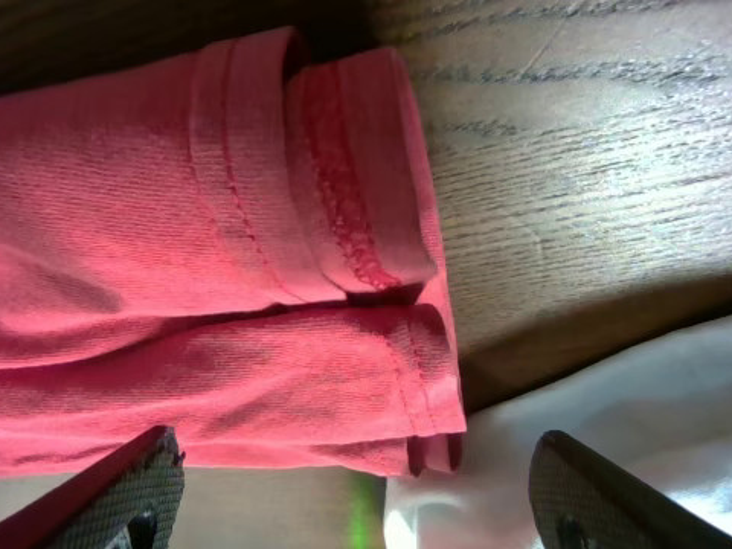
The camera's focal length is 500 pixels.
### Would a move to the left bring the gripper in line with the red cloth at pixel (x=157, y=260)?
Yes.

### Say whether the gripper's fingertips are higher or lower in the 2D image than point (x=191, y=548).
Higher.

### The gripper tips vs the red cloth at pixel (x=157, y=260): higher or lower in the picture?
Lower.

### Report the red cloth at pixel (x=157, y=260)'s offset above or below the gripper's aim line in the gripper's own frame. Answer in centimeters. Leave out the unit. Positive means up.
3.6

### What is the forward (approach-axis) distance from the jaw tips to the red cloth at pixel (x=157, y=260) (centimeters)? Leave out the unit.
1.1

